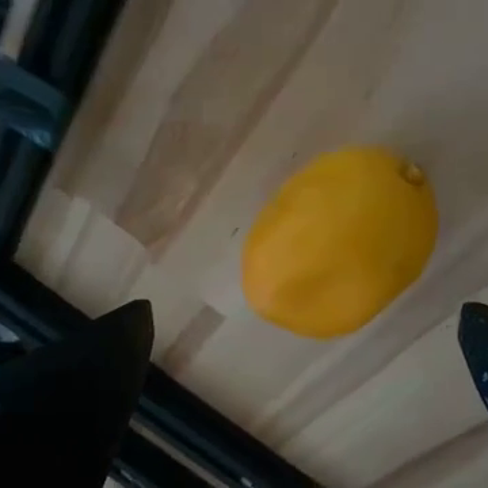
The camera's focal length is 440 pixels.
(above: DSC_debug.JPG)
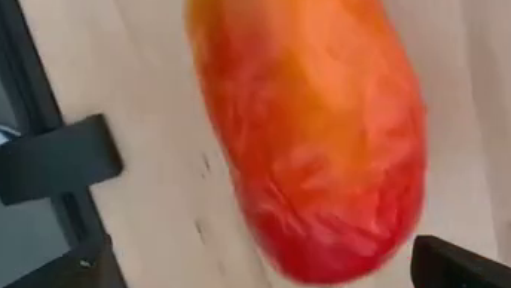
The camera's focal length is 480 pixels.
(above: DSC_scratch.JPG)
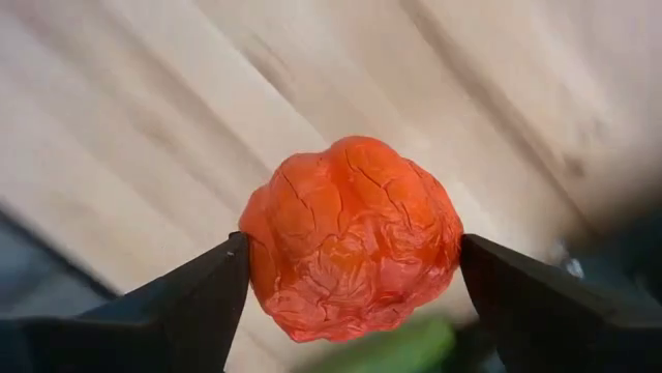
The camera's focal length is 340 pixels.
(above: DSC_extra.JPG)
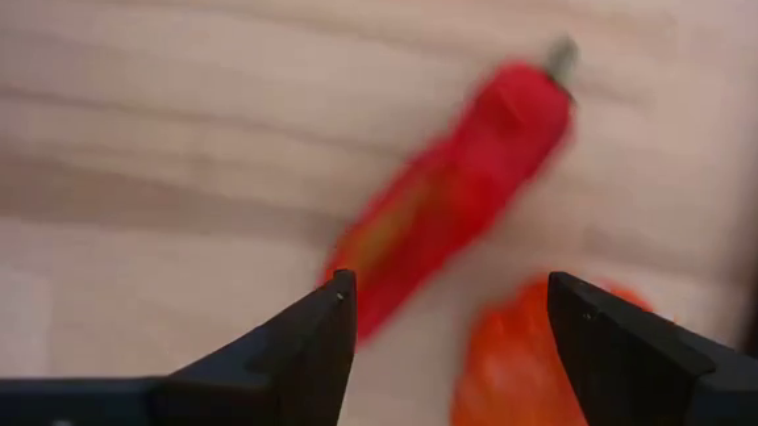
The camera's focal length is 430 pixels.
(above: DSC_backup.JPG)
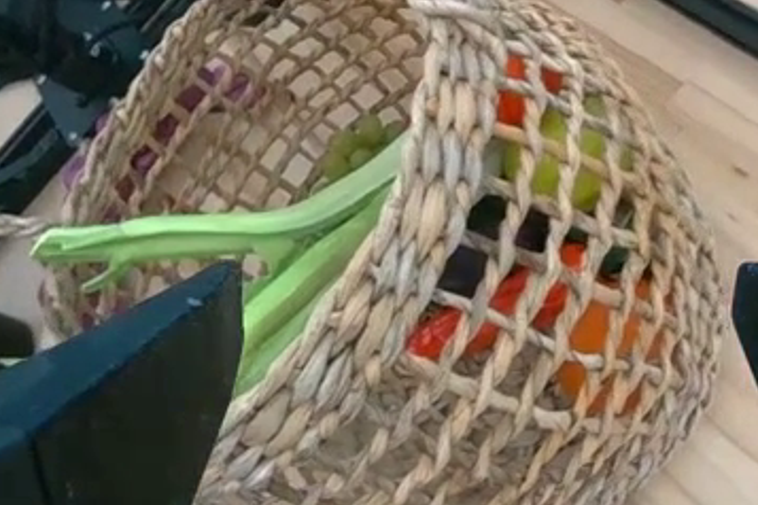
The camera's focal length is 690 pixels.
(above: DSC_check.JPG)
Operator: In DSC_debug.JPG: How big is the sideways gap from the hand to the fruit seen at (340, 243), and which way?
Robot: Laterally, the fruit seen at (340, 243) lies away from the gripper tips by 0.9 cm to the right.
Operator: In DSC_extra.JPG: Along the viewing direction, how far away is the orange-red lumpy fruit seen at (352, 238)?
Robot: The camera is separated from the orange-red lumpy fruit seen at (352, 238) by 9.3 cm.
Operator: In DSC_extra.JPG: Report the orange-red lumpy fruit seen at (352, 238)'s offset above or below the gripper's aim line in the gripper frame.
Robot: In the eye-in-hand camera, the up/down gap between the gripper's aim and the orange-red lumpy fruit seen at (352, 238) is 1.0 cm up.
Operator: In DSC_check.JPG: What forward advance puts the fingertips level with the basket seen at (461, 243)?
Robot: Along the tool axis, the basket seen at (461, 243) sits beyond the tool tip by 12.6 cm.
